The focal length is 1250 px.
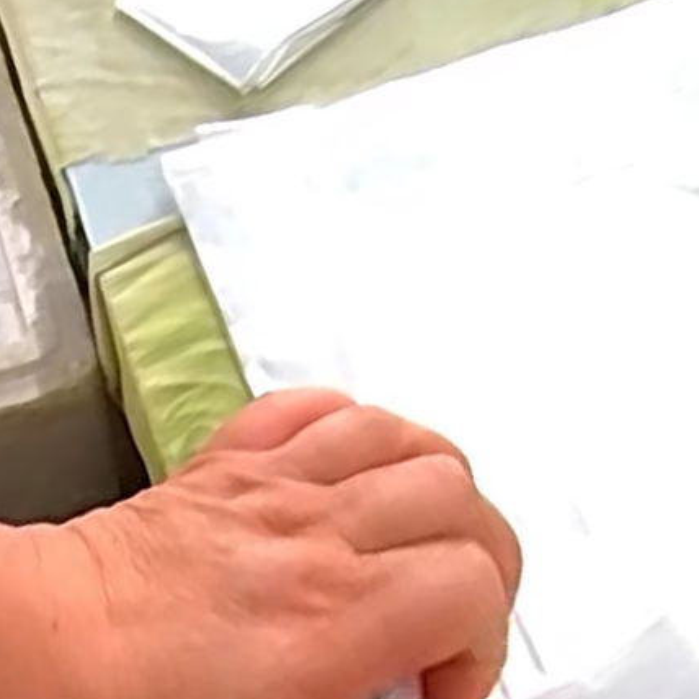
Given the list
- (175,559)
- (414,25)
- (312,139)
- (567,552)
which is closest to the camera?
(175,559)

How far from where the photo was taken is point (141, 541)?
31.2 cm

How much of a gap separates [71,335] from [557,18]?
0.206 meters

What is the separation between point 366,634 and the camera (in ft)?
0.964

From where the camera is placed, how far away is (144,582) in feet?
0.989

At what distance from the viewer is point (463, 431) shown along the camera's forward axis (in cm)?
37.0

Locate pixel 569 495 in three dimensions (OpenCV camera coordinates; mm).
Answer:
(62, 41, 368)

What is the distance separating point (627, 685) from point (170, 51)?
257mm

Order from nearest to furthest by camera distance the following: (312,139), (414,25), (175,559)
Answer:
(175,559) < (312,139) < (414,25)

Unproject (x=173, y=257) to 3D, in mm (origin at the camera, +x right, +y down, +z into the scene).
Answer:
(-56, -30, 397)

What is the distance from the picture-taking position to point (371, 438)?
33.0cm

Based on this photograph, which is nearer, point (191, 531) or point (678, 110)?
point (191, 531)

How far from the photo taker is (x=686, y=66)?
1.406ft

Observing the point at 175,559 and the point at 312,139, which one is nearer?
the point at 175,559

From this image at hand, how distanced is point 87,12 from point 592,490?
0.800ft

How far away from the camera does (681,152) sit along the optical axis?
41.4cm

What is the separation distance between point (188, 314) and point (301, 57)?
10.5cm

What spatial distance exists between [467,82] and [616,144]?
0.053m

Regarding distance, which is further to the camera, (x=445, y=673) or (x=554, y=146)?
(x=554, y=146)

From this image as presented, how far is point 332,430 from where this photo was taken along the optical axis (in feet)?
1.096

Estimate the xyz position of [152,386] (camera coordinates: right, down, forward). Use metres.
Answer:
(-0.060, 0.011, 0.378)

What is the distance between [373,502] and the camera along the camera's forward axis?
31.8 cm
